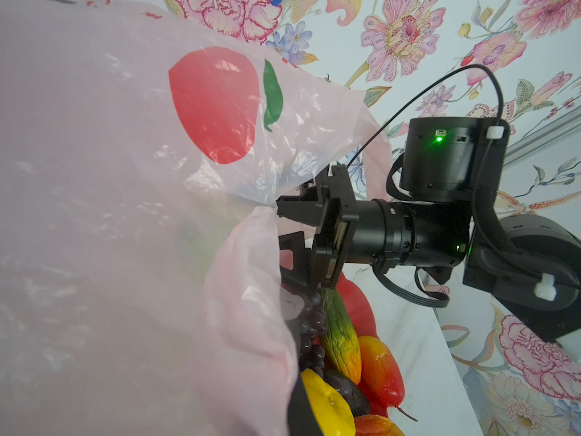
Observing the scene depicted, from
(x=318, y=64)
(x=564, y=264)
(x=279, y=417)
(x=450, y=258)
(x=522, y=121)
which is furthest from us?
(x=522, y=121)

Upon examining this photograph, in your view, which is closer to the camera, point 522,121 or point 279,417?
point 279,417

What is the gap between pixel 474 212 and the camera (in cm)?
19.4

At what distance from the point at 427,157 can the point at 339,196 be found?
0.080 meters

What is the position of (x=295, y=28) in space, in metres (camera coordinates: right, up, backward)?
(0.008, 0.295, -0.401)

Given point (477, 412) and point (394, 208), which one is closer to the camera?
point (394, 208)

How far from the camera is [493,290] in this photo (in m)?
0.184

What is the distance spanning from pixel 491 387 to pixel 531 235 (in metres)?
0.658

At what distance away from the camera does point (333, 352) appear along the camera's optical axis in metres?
0.341

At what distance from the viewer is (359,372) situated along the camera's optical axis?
13.43 inches

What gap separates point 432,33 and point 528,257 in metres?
0.439

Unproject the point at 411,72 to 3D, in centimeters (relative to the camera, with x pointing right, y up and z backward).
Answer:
(24.0, 27.3, -49.7)

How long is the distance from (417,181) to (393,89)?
0.401 m

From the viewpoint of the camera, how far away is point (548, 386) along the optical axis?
565 millimetres

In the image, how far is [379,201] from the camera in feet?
0.739

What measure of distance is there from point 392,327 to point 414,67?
1.603 ft

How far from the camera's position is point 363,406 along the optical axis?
1.019ft

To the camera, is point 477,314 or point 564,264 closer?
point 564,264

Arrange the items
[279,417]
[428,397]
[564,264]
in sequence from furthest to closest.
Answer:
[428,397], [564,264], [279,417]

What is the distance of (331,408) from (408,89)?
555 millimetres

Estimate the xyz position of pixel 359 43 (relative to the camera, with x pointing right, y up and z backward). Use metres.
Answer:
(0.122, 0.292, -0.438)

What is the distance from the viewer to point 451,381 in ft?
1.883

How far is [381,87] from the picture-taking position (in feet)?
1.692
